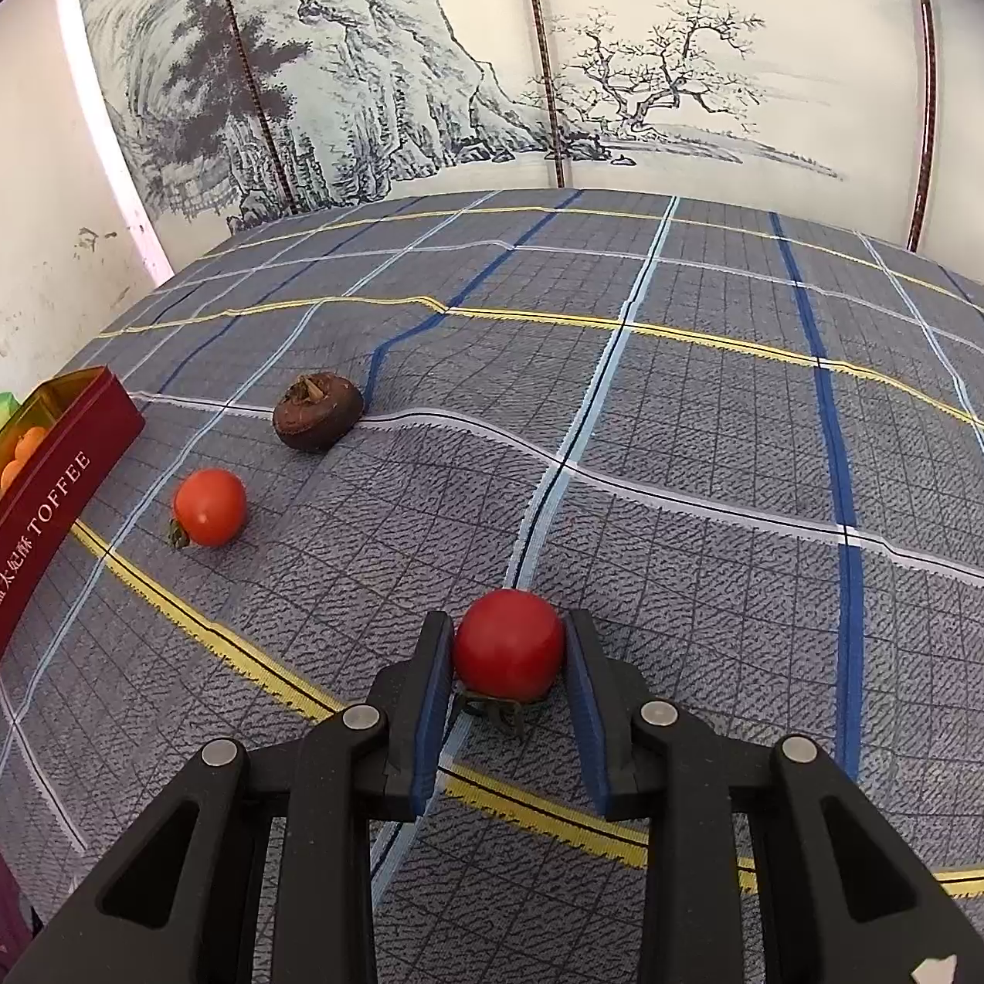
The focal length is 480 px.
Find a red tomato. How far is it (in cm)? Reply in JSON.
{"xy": [507, 642], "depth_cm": 10.5}
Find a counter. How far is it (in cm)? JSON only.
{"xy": [738, 459], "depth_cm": 16.2}
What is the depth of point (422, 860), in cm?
9.3
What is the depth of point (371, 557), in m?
0.15
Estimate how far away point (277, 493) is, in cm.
18.4
